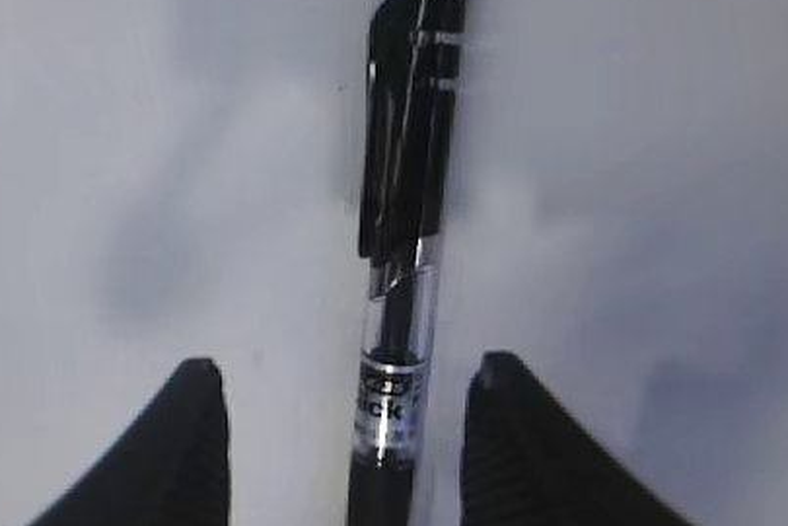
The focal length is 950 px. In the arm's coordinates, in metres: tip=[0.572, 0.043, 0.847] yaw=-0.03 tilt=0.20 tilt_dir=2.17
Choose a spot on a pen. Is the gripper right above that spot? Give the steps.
Pen: at (403, 339)
Spot straight below the gripper: (366, 259)
Error right in the image ≈ 0.006 m
Error up in the image ≈ -0.015 m
Image right, in the arm's axes = (cos(yaw), sin(yaw)) = (cos(-0.03), sin(-0.03)) = (1.000, -0.030)
Image up, in the arm's axes = (-sin(yaw), cos(yaw)) = (0.030, 1.000)
Move = error right × image right + error up × image up = 0.006 × (1.000, -0.030) + (-0.015) × (0.030, 1.000) = (0.006, -0.015) m
Goal = tip + move = (0.572, 0.043) + (0.006, -0.015) = (0.578, 0.028) m
Distance to move = √(0.006² + (-0.015)²) = 0.016 m
Lined up (within 0.02 m)? 0.016 < 0.02, so yes
